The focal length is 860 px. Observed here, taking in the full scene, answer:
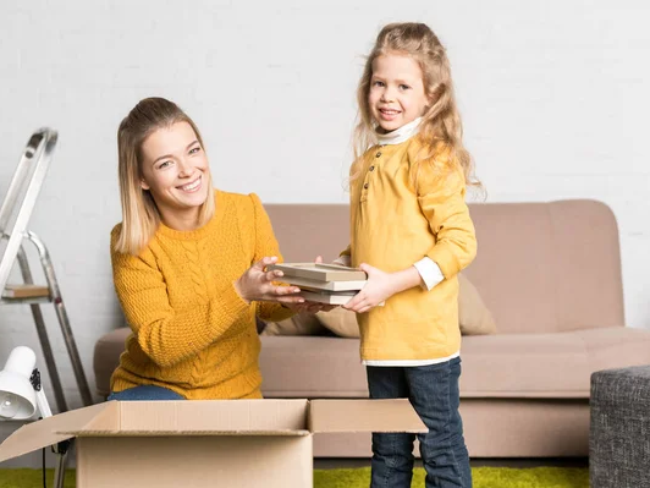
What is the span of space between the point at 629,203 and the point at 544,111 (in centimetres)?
52

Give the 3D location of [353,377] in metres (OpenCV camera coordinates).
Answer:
(0.09, 0.41, 2.64)

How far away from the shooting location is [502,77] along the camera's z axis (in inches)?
141

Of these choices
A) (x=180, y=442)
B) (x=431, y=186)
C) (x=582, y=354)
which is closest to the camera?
(x=180, y=442)

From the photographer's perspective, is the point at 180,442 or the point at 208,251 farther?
the point at 208,251

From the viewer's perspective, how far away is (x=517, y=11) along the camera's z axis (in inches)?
140

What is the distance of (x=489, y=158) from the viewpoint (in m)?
3.61

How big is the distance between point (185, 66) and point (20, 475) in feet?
5.82

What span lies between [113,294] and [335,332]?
1.28 m

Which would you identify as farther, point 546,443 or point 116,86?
point 116,86

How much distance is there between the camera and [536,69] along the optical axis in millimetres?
3581

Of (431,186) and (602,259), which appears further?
(602,259)

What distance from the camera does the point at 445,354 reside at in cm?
175

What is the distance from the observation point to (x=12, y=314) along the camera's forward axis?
12.3ft

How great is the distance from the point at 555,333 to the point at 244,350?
160 cm

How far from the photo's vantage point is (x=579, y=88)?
11.7 feet

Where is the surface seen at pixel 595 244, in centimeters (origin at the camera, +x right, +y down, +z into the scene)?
(103, 0, 329)

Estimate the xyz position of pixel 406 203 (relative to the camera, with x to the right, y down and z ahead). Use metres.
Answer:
(0.17, -0.08, 1.75)

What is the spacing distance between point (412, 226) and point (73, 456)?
1.80 m

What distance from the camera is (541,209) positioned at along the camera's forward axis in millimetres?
3363

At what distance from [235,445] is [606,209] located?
2.62 m

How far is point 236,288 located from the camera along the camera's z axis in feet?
5.41

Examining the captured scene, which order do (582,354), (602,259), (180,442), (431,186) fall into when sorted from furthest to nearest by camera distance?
(602,259) > (582,354) > (431,186) > (180,442)
